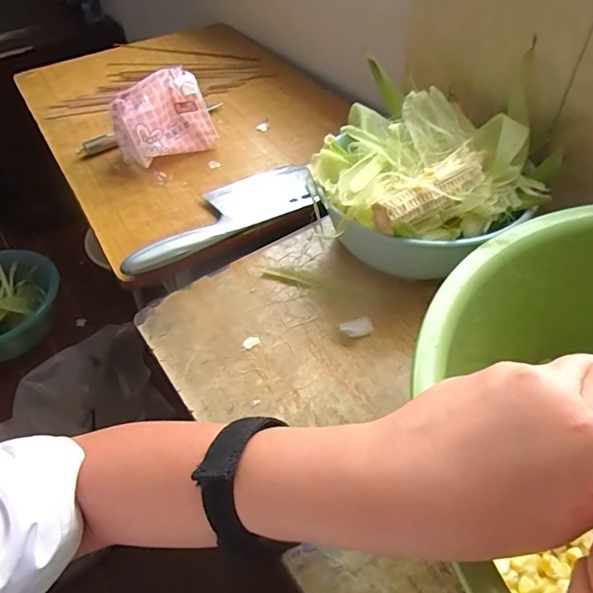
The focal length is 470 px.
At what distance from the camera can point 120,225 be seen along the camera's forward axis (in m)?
0.47

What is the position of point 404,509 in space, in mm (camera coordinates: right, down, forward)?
(39, 77, 169)

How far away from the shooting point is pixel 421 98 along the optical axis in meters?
0.42

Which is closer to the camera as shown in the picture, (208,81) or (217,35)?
(208,81)

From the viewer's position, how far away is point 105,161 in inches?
21.19

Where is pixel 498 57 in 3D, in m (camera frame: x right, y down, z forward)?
(0.180, -0.213, 0.416)

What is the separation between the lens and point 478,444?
165 mm

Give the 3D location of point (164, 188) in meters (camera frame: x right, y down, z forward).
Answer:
(-0.144, -0.118, 0.509)

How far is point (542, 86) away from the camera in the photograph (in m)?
0.40

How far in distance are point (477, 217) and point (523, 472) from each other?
0.27 m

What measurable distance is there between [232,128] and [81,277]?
80.4 centimetres

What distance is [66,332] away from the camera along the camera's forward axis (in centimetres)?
110.4

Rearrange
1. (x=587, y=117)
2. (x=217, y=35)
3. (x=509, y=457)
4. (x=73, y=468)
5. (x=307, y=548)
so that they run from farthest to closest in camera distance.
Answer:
(x=217, y=35) > (x=587, y=117) > (x=307, y=548) > (x=73, y=468) > (x=509, y=457)

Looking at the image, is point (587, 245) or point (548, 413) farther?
point (587, 245)

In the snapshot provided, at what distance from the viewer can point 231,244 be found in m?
0.47

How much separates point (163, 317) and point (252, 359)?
0.09 metres

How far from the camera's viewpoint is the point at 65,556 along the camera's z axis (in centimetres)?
24.6

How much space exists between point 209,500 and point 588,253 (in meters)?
0.28

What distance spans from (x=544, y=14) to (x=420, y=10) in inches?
5.91

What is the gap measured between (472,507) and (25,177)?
123.8 centimetres

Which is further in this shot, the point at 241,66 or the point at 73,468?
the point at 241,66

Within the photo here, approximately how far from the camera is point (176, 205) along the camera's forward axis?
1.627 ft

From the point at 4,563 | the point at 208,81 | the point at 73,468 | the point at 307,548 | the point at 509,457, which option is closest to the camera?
the point at 509,457
